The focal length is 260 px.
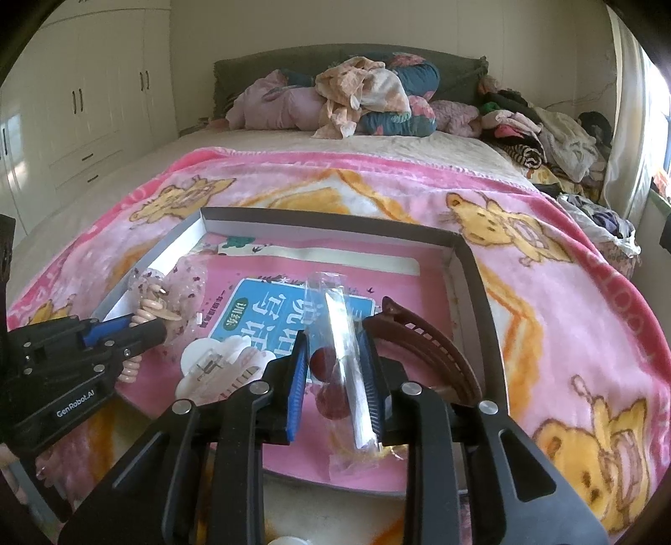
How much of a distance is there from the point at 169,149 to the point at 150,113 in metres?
1.48

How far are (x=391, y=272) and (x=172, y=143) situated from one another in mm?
1588

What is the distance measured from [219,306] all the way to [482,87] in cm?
192.0

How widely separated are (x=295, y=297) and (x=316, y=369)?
113 mm

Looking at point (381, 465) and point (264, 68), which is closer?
point (381, 465)

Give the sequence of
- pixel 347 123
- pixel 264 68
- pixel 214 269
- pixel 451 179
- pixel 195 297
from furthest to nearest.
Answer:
1. pixel 264 68
2. pixel 347 123
3. pixel 451 179
4. pixel 214 269
5. pixel 195 297

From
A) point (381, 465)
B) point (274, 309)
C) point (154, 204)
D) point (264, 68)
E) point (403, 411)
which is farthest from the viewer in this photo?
point (264, 68)

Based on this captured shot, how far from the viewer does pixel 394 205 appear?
362mm

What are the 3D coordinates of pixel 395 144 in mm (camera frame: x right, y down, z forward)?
(206, -437, 766)

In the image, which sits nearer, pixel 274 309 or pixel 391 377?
pixel 391 377

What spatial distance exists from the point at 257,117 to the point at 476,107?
1334 millimetres

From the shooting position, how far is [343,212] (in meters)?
0.34

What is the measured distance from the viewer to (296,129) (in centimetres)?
104.5

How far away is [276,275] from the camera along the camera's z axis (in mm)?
234

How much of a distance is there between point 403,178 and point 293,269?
0.32 metres

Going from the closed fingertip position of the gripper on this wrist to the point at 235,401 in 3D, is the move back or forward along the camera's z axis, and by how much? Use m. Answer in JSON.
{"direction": "back", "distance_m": 0.063}

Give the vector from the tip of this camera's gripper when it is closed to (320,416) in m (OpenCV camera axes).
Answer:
(-0.009, 0.047, 0.007)

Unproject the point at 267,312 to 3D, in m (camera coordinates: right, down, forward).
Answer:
(-0.052, 0.029, 0.199)

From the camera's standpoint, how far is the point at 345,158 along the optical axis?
20.52 inches

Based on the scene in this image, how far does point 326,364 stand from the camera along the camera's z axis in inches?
3.88

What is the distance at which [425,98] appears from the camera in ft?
3.19

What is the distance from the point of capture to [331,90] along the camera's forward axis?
0.86m

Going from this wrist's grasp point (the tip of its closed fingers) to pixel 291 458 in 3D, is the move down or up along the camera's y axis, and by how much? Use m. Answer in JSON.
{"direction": "down", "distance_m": 0.066}

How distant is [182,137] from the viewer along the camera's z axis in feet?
4.22

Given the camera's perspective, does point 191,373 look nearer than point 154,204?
Yes

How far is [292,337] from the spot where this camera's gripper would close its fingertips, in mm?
61

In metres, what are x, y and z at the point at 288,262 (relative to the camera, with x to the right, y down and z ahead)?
(-0.044, -0.012, 0.249)
